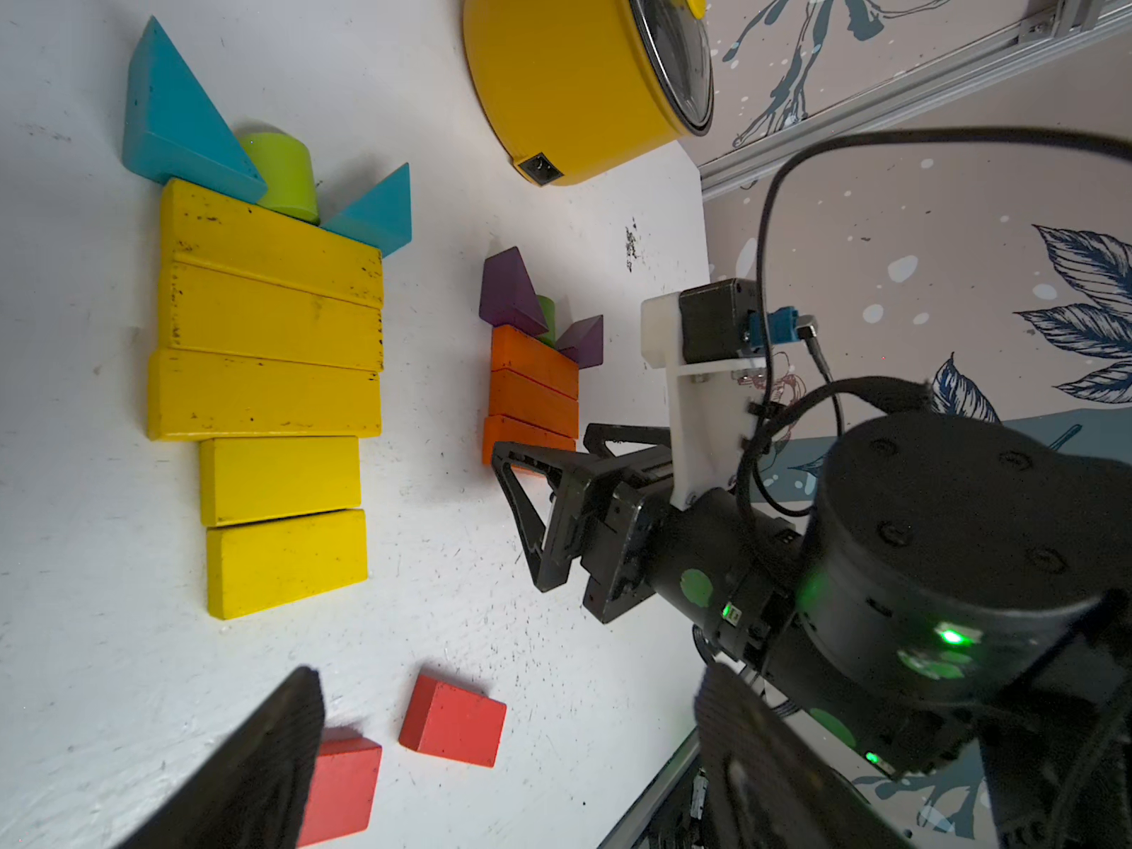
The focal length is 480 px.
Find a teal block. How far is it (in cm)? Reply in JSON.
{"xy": [178, 136], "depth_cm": 16.2}
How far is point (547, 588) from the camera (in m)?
0.24
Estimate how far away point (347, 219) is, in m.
0.21
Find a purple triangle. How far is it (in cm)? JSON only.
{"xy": [509, 305], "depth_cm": 30.1}
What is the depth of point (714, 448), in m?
0.22
